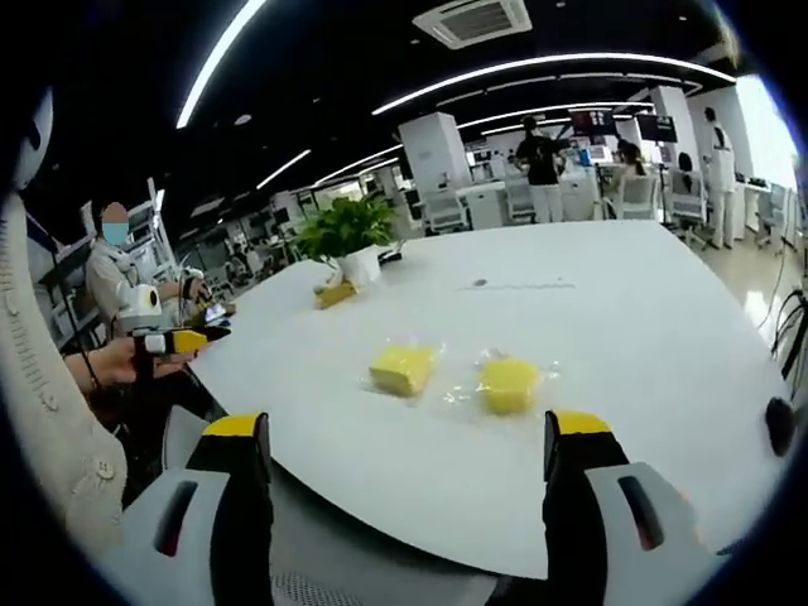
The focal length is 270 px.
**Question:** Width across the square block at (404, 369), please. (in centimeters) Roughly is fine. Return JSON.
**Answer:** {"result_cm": 10}

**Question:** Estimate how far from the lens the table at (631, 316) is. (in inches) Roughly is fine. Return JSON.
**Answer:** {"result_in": 14}

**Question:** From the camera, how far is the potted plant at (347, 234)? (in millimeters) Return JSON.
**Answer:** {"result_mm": 838}

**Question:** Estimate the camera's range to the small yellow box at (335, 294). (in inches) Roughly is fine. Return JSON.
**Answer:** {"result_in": 34}

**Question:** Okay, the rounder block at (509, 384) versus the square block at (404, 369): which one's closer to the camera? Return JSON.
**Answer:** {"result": "rounder block"}

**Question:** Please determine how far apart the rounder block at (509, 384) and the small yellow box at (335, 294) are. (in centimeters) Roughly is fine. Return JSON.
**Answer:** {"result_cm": 67}

